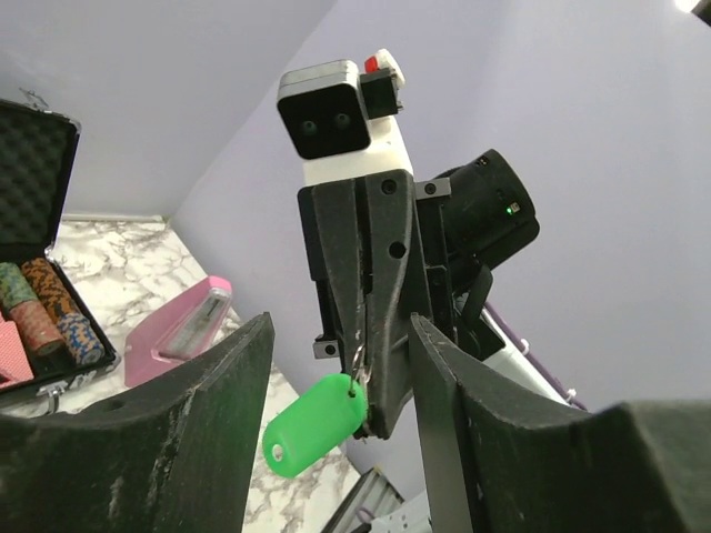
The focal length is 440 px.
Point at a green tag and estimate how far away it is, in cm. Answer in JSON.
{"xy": [329, 411], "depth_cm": 15.2}
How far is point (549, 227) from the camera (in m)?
0.741
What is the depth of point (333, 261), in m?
0.203
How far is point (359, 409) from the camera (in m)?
0.150
